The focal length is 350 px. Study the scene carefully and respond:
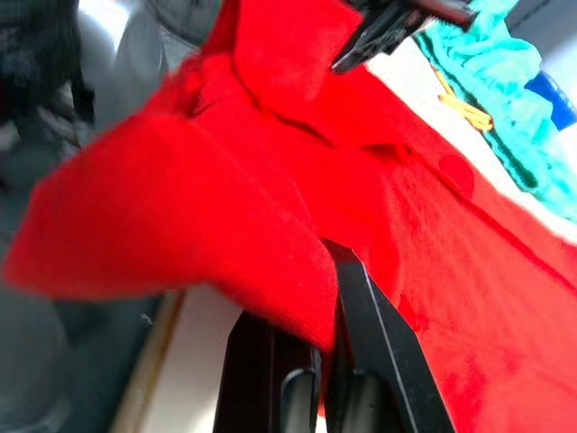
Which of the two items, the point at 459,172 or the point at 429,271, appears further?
the point at 459,172

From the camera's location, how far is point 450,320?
15.9 cm

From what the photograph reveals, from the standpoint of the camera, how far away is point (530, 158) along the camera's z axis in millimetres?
445

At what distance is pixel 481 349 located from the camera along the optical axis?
161 millimetres

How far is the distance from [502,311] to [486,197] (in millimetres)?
118

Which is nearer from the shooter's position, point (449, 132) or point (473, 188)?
point (473, 188)

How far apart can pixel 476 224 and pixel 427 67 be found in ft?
1.029

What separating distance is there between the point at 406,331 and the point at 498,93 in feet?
1.759

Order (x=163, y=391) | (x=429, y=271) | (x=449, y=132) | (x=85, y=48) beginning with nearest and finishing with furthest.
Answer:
(x=163, y=391), (x=429, y=271), (x=85, y=48), (x=449, y=132)

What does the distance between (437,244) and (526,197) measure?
326 mm

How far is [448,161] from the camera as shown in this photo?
0.880ft

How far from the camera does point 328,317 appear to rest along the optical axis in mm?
61

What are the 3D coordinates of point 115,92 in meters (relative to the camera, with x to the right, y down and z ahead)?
(-0.150, -0.106, 0.302)

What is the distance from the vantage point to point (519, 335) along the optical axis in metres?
0.185

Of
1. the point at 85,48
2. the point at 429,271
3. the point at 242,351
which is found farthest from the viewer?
the point at 85,48

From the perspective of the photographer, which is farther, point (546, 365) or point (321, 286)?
point (546, 365)

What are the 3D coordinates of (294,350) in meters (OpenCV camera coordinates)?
(0.001, 0.022, 0.057)

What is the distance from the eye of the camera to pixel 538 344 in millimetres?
192

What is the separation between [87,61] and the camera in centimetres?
27.1

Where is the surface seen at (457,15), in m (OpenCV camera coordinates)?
(0.095, -0.113, 0.199)

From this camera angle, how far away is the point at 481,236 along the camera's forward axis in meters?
0.238

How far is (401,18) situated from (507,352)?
191mm

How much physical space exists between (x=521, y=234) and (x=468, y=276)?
0.125 m
